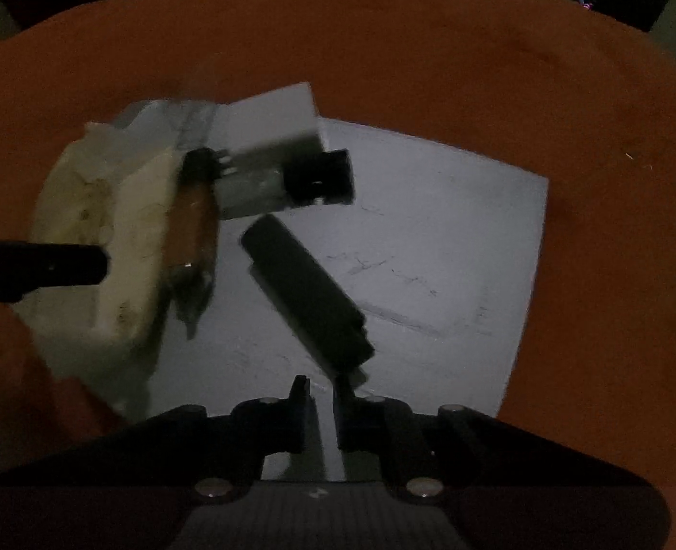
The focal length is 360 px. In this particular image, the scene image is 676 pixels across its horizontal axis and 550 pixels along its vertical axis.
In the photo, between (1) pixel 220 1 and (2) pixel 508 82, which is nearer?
(2) pixel 508 82

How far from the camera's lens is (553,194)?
0.758ft

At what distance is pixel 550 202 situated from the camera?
9.02 inches

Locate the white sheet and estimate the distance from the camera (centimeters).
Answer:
(443, 225), 20.1 centimeters

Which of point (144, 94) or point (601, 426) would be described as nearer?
point (601, 426)

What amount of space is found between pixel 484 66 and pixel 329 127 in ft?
0.582

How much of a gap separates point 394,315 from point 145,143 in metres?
0.213

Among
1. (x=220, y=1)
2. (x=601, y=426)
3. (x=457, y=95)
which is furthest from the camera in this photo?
(x=220, y=1)

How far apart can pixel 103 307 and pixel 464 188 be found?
0.226 meters

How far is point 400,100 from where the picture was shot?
0.873 feet

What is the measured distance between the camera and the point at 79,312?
0.170 m

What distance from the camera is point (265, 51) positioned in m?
0.304

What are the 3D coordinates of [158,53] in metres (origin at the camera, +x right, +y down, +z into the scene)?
(-0.208, -0.269, 0.330)

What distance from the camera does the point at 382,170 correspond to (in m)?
0.220

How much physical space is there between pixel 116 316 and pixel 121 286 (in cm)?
1.8

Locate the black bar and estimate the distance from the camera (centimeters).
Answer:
(308, 292), 16.6 centimeters

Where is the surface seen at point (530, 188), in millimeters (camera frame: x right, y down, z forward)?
(123, -57, 202)

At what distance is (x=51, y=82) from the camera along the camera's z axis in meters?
0.353

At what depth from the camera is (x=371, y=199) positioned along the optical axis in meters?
0.212
